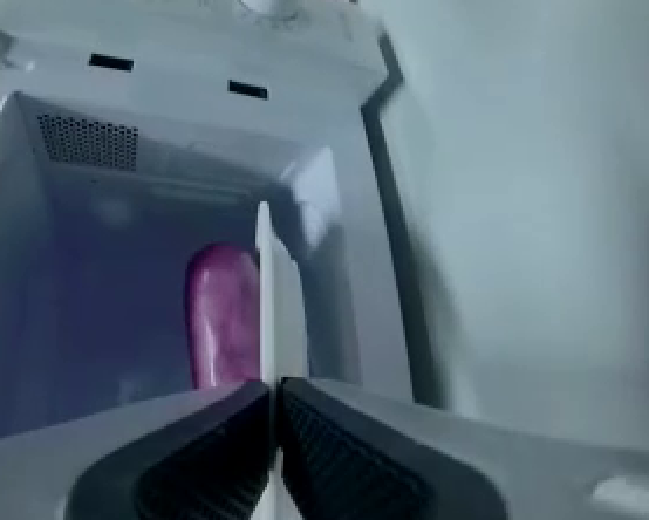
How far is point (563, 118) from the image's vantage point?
13.2cm

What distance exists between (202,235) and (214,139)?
0.349 ft

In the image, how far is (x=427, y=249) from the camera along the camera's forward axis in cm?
20.6

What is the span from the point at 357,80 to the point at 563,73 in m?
0.126

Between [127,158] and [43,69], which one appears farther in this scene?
[127,158]

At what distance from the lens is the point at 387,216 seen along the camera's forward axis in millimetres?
236

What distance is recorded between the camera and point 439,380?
0.195 m

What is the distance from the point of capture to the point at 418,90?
209mm

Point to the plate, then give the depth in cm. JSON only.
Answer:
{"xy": [270, 282], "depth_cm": 13.6}

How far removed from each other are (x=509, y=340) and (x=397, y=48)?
0.659 feet

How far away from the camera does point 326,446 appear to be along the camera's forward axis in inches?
3.63

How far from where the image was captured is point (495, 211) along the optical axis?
0.547 feet

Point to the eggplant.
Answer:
(221,312)

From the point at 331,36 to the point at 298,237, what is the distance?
0.134 meters

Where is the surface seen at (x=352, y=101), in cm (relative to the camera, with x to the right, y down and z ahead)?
(2.1, -10.7, 22.6)

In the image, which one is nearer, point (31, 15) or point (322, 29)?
point (31, 15)

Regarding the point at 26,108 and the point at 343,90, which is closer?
the point at 26,108

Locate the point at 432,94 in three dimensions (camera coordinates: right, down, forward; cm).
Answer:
(6.8, -9.9, 19.9)

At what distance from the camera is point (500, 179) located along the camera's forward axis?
0.534 ft
